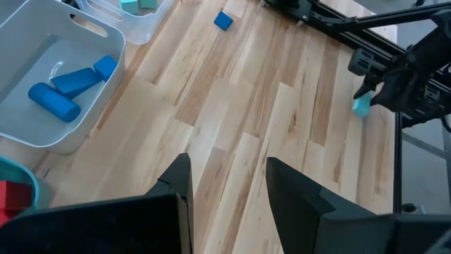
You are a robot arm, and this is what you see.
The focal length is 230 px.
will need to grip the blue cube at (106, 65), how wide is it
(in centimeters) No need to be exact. 3
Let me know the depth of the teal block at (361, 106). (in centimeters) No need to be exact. 51
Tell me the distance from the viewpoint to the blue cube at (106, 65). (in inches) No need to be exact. 14
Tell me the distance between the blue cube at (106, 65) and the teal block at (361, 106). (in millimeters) 517
